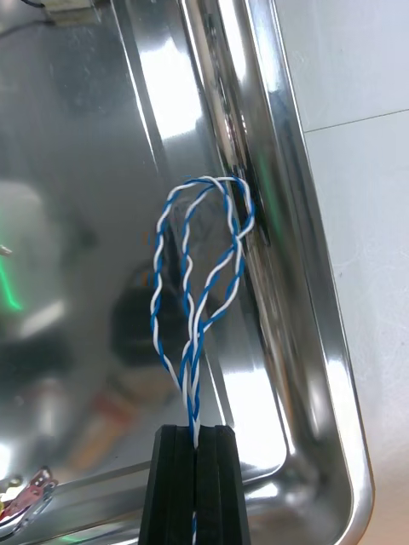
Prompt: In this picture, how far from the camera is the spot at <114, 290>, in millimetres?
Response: 158 mm.

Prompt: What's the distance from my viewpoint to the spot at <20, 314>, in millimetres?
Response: 157 mm.

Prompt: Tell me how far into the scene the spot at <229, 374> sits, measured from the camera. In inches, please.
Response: 6.5 in.

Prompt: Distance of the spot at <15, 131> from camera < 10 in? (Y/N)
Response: Y.

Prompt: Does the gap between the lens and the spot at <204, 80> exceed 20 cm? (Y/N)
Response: N.

